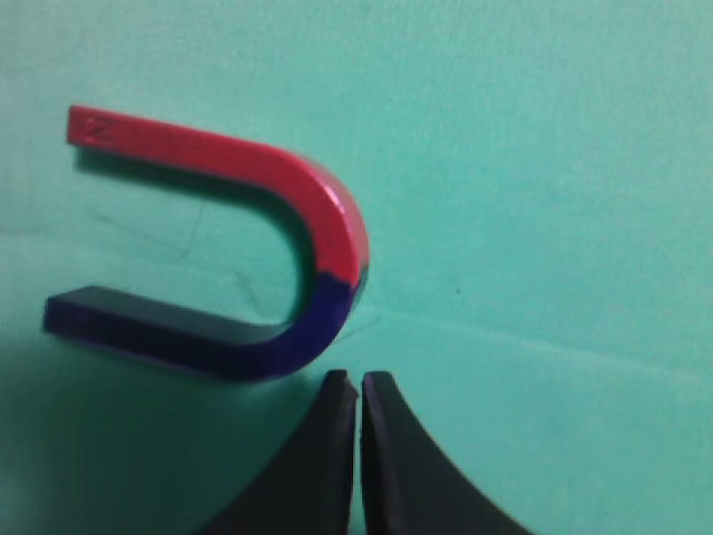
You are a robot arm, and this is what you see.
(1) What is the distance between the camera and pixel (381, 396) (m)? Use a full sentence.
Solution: The range from the camera to pixel (381, 396) is 0.100 m.
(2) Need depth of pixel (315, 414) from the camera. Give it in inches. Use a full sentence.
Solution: In this image, the depth of pixel (315, 414) is roughly 3.7 in.
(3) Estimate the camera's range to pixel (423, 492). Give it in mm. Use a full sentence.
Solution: Pixel (423, 492) is at a depth of 72 mm.
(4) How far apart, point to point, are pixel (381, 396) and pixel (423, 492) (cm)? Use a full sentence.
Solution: Between pixel (381, 396) and pixel (423, 492), the distance is 2.9 cm.
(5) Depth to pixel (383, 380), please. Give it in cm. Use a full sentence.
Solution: From where the picture was taken, pixel (383, 380) is about 11.0 cm away.
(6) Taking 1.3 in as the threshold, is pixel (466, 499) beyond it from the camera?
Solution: Yep
